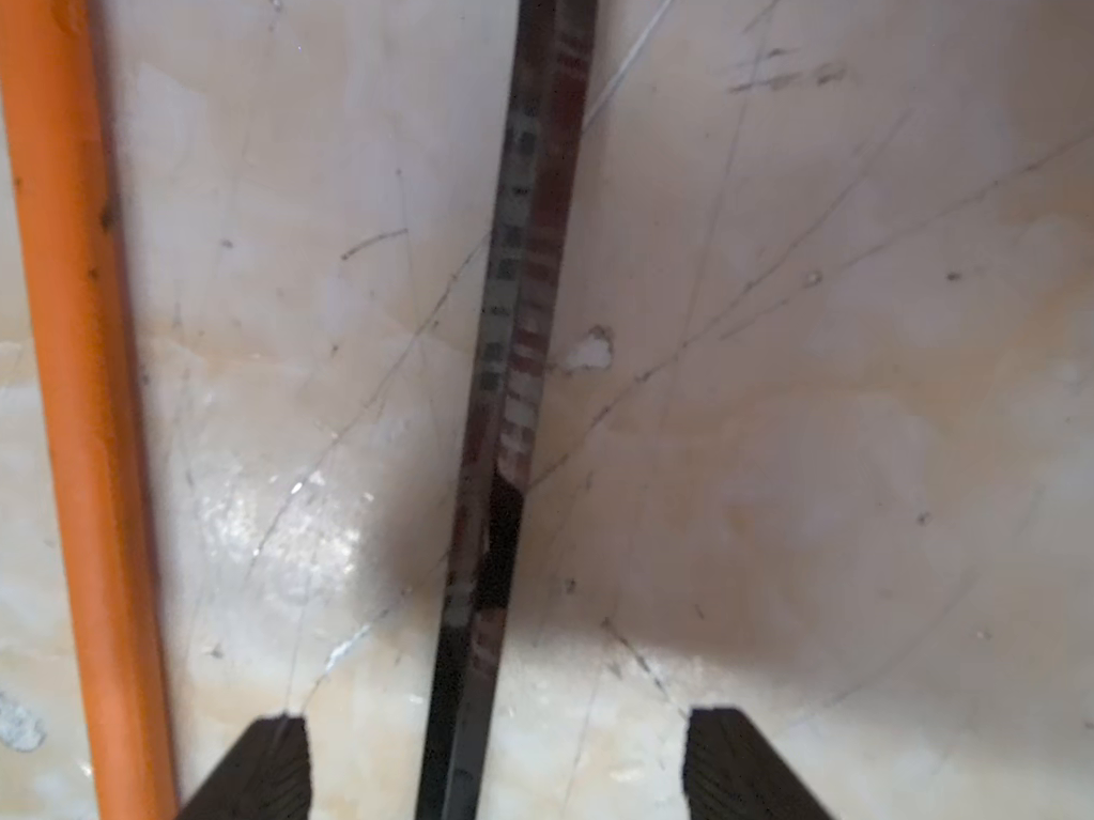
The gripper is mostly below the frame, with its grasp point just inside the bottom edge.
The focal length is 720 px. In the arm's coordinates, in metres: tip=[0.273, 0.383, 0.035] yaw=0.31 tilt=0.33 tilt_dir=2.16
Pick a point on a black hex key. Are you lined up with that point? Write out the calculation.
Black hex key: pixel (553, 63)
Where the gripper would land: (496, 692)
Error right in the image ≈ 0.007 m
Error up in the image ≈ 0.086 m
Image right, in the arm's axes = (cos(yaw), sin(yaw)) = (cos(0.31), sin(0.31)) = (0.952, 0.305)
Image up, in the arm's axes = (-sin(yaw), cos(yaw)) = (-0.305, 0.952)
Move = error right × image right + error up × image up = 0.007 × (0.952, 0.305) + 0.086 × (-0.305, 0.952) = (-0.020, 0.084) m
New position = tip + move = (0.273, 0.383) + (-0.020, 0.084) = (0.253, 0.467) m
Length of the move = √((-0.020)² + 0.084²) = 0.086 m
Lined up (within 0.02 m)? 0.086 ≥ 0.02, so no
